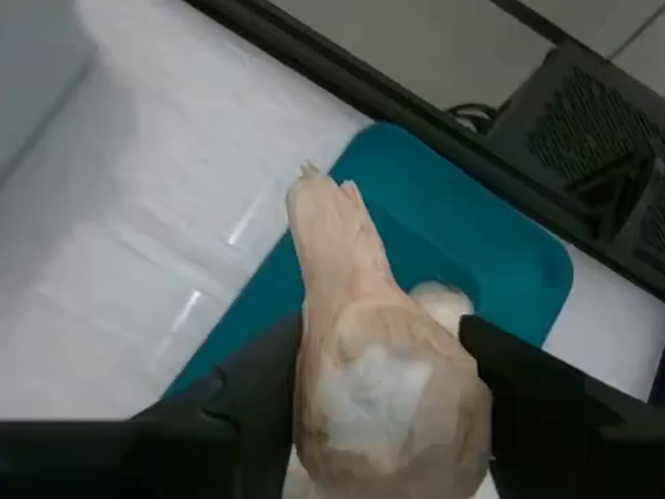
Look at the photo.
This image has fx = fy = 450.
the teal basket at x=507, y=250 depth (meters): 0.244
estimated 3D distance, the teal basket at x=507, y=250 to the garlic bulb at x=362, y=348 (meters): 0.187
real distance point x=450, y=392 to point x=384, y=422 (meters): 0.013
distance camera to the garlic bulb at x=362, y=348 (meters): 0.082
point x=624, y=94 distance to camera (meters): 0.689
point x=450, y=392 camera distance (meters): 0.078
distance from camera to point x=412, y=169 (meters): 0.229
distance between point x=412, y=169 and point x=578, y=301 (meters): 0.150
